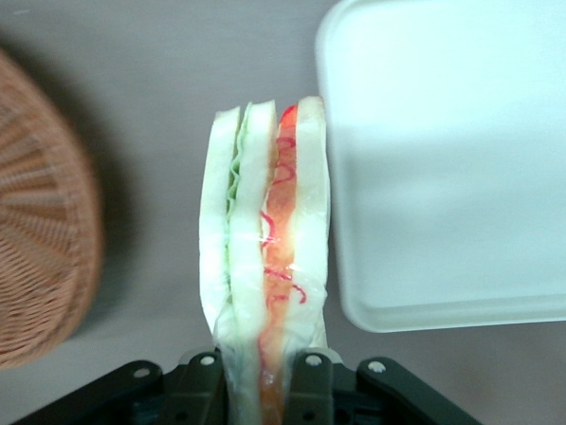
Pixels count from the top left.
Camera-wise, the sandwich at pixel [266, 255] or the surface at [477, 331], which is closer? the sandwich at pixel [266, 255]
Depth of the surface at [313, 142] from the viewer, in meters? 0.151 meters
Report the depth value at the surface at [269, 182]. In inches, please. 5.7 inches
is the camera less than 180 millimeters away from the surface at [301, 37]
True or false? false
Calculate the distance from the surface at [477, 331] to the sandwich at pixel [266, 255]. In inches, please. 11.0 inches
